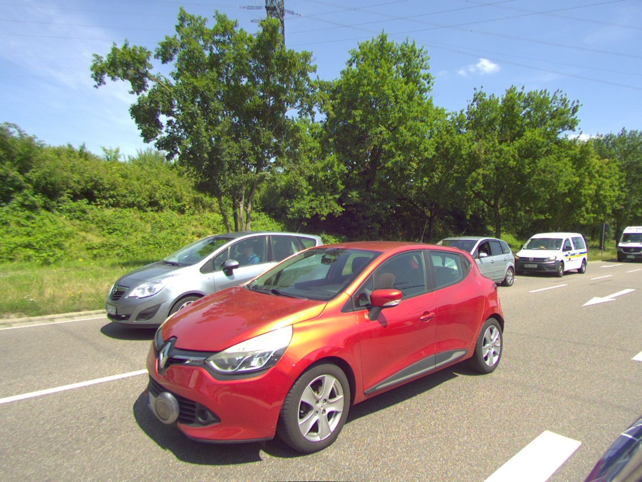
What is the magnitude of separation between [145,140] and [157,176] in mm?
12327

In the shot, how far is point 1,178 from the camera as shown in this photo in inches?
648

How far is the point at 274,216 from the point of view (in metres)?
28.1

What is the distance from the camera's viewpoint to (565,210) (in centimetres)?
3500

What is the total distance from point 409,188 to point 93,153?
2475cm

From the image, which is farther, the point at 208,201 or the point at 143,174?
the point at 208,201

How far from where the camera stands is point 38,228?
15299mm

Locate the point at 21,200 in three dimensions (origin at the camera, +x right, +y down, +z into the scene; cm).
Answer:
(-1238, -162, 1623)

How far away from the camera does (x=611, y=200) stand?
125ft

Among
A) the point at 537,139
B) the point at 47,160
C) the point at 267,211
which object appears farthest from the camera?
the point at 267,211

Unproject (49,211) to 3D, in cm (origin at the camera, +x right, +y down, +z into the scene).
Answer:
(-1219, -129, 1764)

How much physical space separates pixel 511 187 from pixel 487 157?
4.87 meters

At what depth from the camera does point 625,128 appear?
45495 millimetres

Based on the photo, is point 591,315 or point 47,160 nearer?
point 591,315

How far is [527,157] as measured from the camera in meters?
22.1

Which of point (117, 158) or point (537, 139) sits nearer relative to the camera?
point (537, 139)

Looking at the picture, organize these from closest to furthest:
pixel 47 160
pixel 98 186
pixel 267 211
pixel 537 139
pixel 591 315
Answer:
pixel 591 315, pixel 47 160, pixel 98 186, pixel 537 139, pixel 267 211

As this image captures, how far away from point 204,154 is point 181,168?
3.28ft

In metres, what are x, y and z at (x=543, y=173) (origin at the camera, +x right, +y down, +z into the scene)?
(12.82, -3.74, 23.16)

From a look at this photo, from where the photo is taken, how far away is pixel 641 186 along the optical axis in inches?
2070

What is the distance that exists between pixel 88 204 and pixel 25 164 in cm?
371

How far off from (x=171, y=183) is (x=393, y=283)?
21145mm

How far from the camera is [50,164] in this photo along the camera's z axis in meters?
17.2
